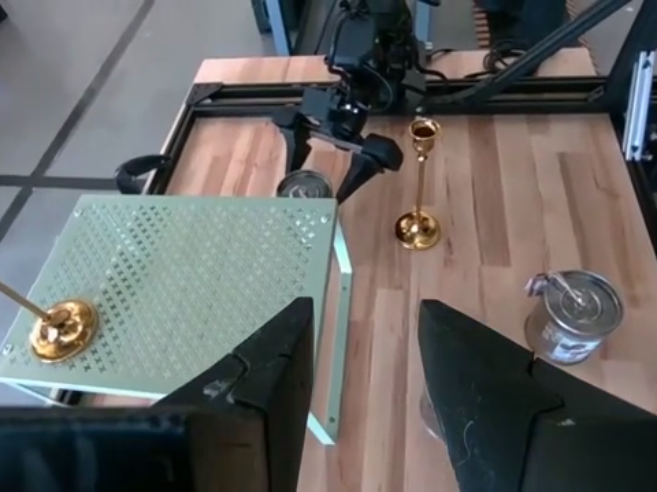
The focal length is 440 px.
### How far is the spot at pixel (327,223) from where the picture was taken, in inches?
About 18.8 inches from the camera.

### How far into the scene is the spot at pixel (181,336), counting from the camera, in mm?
421 millimeters from the camera.

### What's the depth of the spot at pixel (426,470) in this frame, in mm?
Estimated at 469 millimeters.

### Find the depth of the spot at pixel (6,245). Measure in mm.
Depth: 1830 millimeters.

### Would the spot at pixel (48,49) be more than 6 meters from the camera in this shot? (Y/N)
N.

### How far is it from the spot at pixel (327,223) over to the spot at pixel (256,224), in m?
Straight line: 0.079 meters.

